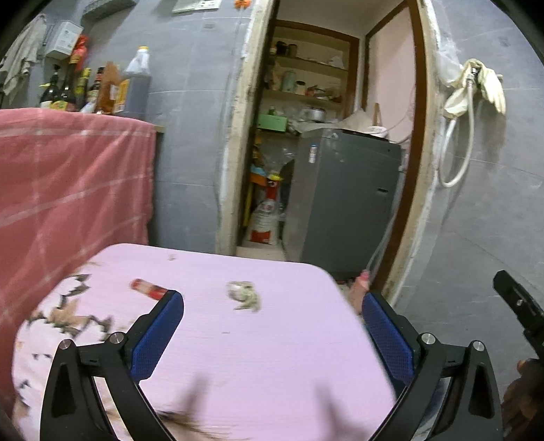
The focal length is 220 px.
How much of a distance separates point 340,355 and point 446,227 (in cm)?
77.5

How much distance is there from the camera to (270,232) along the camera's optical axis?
160.6cm

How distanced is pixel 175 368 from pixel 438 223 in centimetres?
94.0

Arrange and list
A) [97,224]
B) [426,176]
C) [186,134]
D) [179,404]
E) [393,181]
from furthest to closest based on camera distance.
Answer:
[393,181]
[426,176]
[186,134]
[97,224]
[179,404]

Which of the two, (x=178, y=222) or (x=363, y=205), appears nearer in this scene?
(x=178, y=222)

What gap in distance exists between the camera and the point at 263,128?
160.2 cm

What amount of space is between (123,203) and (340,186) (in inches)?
36.13

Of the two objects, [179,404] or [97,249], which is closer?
[179,404]

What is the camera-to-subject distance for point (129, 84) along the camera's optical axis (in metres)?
0.365

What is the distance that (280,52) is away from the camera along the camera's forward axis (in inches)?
59.47

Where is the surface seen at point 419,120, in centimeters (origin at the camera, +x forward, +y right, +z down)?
(65.1, 60.2, -41.9)

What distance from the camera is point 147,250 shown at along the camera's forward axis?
0.352 m

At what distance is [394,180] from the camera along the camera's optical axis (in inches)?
40.64

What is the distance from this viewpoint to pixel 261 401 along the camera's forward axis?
5.32 inches

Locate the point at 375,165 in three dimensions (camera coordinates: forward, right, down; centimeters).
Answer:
(99.8, 53.7, -29.3)

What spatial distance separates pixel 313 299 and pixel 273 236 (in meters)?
1.324

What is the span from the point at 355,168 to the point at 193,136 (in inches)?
30.30

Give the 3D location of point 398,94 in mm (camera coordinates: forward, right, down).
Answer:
(1025, 807, -820)

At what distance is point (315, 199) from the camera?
102.3cm

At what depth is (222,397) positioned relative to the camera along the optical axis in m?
0.133

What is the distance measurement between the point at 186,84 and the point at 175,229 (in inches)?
18.43

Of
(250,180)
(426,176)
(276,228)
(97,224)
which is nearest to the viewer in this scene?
(97,224)
